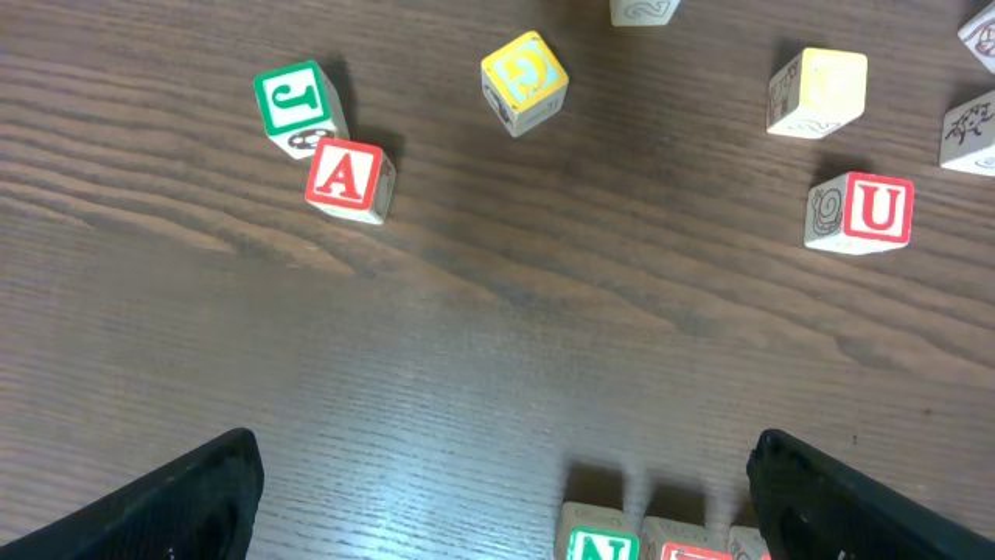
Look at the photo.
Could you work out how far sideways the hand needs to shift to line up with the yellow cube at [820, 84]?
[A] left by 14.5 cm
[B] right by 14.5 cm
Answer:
[B]
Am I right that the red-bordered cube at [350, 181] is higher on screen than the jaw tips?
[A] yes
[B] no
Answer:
[A]
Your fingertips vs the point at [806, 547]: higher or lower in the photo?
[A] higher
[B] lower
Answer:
[A]
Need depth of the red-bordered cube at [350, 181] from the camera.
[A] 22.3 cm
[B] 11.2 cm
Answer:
[A]
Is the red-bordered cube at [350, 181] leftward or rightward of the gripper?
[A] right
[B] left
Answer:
[B]
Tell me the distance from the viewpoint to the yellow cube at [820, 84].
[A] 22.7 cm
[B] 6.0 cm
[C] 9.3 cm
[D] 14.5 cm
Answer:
[A]
